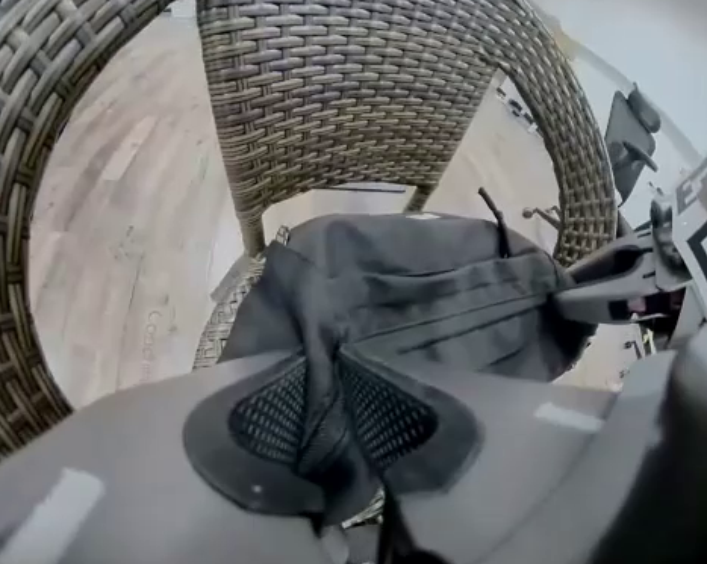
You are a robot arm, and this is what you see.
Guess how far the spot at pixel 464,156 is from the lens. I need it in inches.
49.1 inches, roughly.

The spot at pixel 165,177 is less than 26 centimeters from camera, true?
No

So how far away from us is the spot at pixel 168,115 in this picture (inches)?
Roughly 24.8 inches.

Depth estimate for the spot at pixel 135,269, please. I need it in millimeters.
Somewhere near 476 millimeters.

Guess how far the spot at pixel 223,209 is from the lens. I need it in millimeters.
The spot at pixel 223,209 sits about 619 millimeters away.

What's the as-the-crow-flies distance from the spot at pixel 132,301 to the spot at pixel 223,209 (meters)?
Around 0.381 meters, point to point.

